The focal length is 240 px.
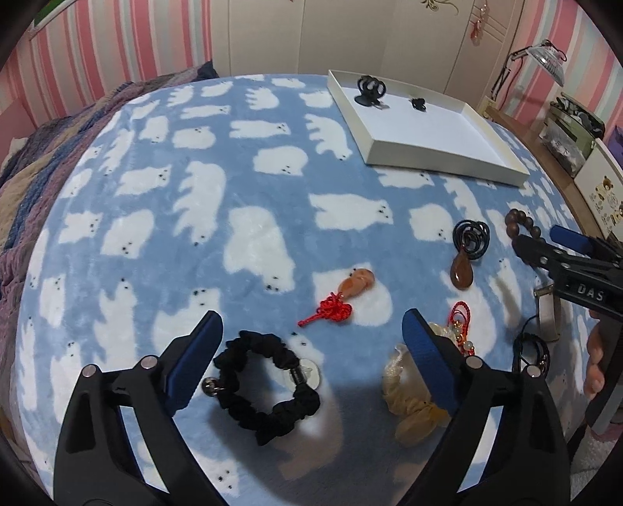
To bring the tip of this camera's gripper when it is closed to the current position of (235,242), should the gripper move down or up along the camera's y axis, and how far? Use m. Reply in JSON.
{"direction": "up", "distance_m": 0.040}

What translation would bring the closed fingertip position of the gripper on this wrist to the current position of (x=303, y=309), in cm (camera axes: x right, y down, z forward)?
(-0.6, 0.8, 3.4)

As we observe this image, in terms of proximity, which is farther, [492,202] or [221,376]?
[492,202]

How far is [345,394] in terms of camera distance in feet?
0.45

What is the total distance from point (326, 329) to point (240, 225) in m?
0.11

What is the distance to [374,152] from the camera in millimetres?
237

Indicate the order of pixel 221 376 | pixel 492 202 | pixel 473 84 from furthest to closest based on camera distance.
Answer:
pixel 473 84 > pixel 492 202 > pixel 221 376

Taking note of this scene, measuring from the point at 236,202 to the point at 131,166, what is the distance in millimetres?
164

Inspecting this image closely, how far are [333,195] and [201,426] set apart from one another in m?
0.22

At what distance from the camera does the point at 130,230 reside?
0.18 m

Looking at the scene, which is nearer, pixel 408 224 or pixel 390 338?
pixel 390 338

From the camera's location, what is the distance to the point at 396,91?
14.93 inches

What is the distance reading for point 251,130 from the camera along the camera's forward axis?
0.27 m

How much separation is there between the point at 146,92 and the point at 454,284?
4.627 ft

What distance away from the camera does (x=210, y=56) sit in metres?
1.13

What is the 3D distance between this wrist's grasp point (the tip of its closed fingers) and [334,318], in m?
0.03

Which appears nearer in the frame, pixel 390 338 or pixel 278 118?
pixel 390 338

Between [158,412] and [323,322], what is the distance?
0.419ft

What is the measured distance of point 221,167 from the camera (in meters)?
0.23

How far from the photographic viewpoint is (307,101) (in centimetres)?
32.5

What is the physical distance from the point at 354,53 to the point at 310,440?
128.0 centimetres

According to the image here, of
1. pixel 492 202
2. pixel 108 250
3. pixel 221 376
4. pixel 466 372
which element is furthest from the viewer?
pixel 492 202

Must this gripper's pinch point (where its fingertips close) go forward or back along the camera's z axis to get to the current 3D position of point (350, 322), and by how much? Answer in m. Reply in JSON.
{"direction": "forward", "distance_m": 0.033}

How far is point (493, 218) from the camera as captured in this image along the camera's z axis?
244 mm

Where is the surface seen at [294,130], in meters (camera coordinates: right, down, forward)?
(-0.022, -0.148, 0.275)

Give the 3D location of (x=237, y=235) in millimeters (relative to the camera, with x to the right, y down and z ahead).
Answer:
(-60, -11, 188)

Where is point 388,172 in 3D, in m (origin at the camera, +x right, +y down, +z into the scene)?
(0.087, -0.087, 0.254)
